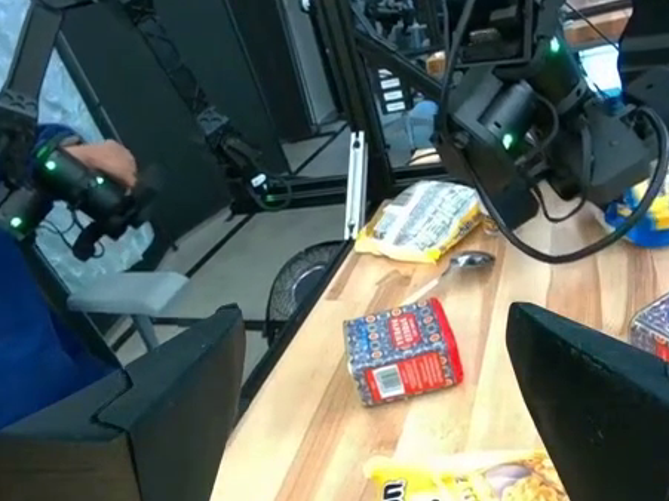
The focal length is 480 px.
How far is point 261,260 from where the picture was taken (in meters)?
2.685

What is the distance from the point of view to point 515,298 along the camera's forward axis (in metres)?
0.434

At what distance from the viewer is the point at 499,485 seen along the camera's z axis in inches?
9.94

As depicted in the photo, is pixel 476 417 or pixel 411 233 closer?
pixel 476 417

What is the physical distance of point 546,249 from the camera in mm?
485

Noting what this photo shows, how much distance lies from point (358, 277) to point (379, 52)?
286 millimetres

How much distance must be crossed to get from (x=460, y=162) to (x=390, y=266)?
204mm

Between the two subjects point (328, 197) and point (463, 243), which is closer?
point (463, 243)

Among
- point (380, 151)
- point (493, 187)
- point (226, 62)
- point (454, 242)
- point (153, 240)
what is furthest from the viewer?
point (226, 62)

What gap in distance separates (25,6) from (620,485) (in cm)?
295.4

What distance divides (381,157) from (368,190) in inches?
2.01

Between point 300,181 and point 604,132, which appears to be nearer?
point 604,132

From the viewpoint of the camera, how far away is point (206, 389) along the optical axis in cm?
8.2

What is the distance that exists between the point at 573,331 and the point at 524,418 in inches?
10.54

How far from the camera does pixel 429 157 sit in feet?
2.578

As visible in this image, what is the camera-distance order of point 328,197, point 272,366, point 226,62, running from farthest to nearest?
point 226,62, point 328,197, point 272,366

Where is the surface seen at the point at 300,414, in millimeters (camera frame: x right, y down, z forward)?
(-27, 132, 391)

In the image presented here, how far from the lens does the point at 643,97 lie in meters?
0.385

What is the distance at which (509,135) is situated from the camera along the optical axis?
333 millimetres

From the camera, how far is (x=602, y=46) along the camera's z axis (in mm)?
1364

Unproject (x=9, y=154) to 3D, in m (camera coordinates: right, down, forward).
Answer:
(-0.359, -0.106, 0.533)

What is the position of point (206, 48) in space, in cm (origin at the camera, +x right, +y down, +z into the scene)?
(-85.1, -135.5, 322.5)

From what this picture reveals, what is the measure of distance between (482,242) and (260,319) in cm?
171.2
